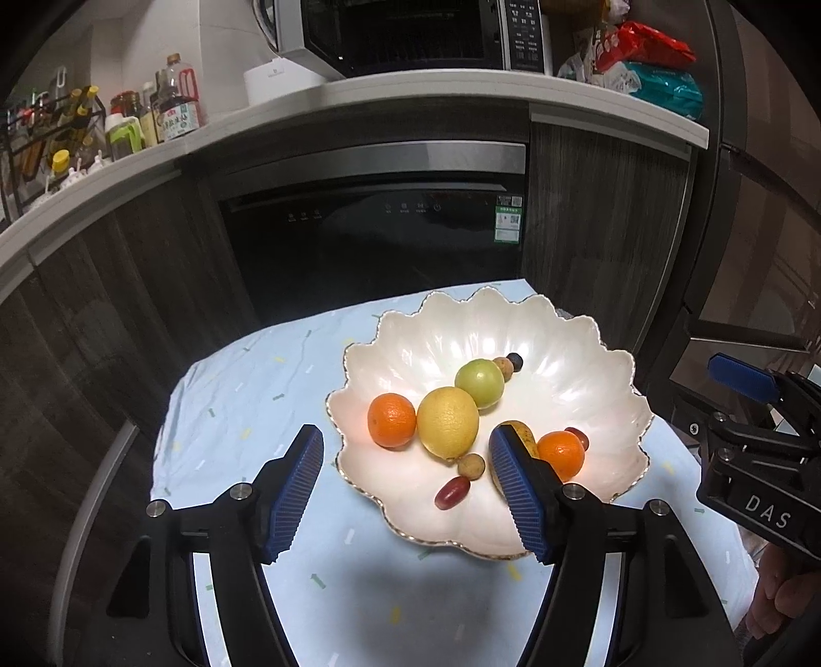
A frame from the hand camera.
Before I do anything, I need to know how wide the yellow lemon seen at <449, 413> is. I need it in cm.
5.1 centimeters.
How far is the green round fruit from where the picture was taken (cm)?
27.8 centimeters.
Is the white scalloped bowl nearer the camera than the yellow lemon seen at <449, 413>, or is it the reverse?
The yellow lemon.
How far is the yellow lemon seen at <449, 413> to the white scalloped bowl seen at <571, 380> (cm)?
15.2 centimeters.
